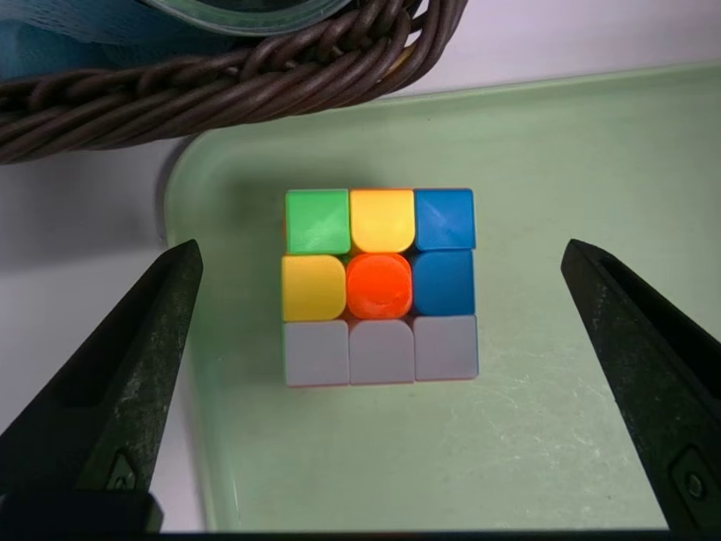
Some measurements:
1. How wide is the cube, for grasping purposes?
0.7 inches.
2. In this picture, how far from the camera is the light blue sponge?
4.9 inches.
